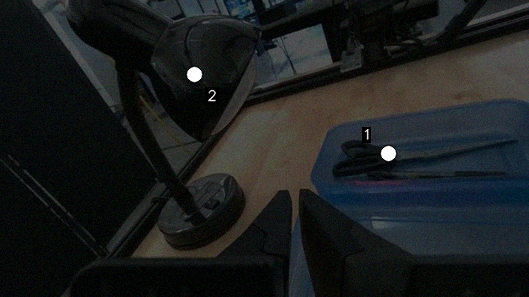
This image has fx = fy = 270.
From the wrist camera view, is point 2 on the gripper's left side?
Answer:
yes
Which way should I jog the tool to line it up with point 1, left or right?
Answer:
right
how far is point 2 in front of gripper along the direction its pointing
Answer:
155 millimetres
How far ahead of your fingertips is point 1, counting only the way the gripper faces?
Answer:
232 millimetres
